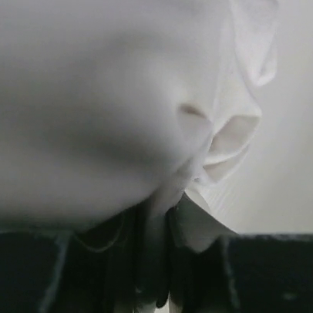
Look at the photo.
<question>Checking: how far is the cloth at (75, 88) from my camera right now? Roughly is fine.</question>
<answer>About 13 cm from the camera.</answer>
